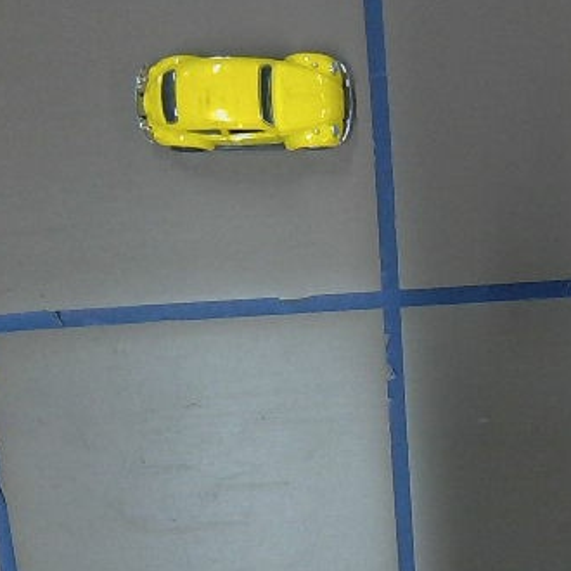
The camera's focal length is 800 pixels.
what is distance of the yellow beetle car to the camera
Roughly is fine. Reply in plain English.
The depth of the yellow beetle car is 0.41m.
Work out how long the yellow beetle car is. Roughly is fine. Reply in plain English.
Tip to tip, the yellow beetle car measures about 0.11m.
